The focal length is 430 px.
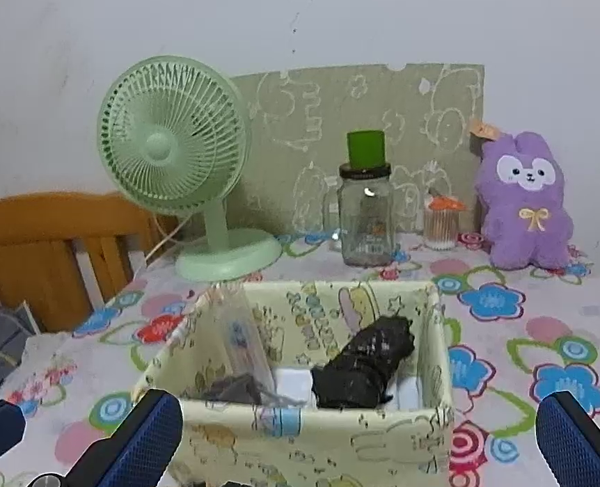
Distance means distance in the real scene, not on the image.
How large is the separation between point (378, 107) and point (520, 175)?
9.70 inches

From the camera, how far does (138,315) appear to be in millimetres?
541

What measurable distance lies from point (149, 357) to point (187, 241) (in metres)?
0.369

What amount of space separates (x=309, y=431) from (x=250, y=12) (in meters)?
0.646

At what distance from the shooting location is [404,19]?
58.6 cm

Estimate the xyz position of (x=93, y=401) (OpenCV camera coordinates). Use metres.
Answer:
(-0.217, 0.155, 0.384)

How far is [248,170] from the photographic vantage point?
0.742 meters

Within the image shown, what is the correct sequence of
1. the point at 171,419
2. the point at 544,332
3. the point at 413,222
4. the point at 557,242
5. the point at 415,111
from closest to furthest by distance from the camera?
the point at 171,419 < the point at 544,332 < the point at 557,242 < the point at 415,111 < the point at 413,222

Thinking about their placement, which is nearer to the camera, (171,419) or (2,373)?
(171,419)

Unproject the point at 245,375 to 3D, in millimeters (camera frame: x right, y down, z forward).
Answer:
(-42, 97, 307)

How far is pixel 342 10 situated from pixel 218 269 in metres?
0.443

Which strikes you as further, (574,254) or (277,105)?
(277,105)

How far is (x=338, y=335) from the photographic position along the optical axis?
0.358 m

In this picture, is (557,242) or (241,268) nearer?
(557,242)

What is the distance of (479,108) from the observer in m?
0.610

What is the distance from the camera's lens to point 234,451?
237 mm

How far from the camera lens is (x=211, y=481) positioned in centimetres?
25.5

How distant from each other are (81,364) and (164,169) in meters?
0.257

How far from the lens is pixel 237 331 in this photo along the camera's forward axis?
32.9 centimetres

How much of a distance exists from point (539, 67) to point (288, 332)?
55.7 centimetres

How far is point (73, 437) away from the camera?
0.334 meters

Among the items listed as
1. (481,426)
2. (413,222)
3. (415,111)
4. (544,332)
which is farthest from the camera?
(413,222)

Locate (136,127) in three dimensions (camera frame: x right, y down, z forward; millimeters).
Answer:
(-210, -147, 504)
